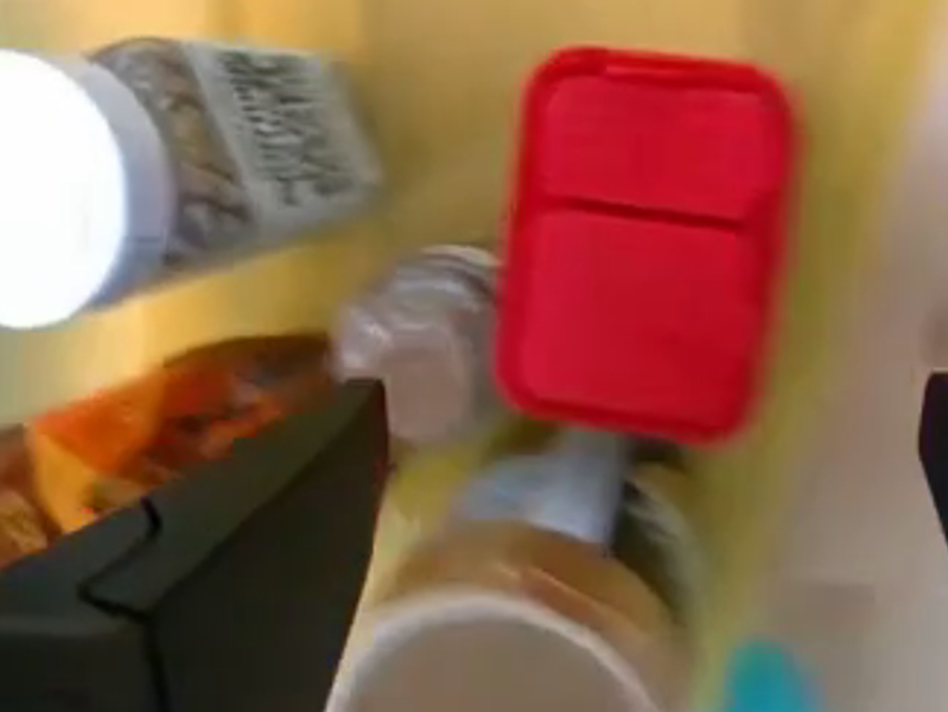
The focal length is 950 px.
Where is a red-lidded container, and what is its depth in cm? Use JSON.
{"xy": [649, 240], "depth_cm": 15.7}
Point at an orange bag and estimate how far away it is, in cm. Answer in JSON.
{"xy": [68, 456], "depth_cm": 18.6}
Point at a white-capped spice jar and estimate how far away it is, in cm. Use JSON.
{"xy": [68, 185], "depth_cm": 14.6}
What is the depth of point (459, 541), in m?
0.16
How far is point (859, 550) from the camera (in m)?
0.24
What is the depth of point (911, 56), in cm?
22.1
